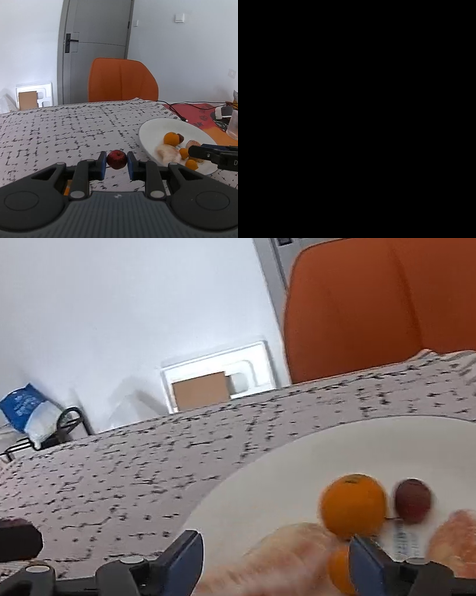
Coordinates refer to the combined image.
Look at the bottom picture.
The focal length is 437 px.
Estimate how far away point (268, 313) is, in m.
1.670
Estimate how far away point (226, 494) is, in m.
0.269
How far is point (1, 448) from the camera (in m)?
1.880
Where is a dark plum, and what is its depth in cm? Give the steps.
Pixel: (413, 498)
Opposite edges: (412, 478), (412, 525)
Span in the image = 525 - 478 = 47 px
Actual span ≈ 2.6 cm
Depth = focal length * actual span / span in the image = 437 * 2.6 / 47 = 24.2 cm
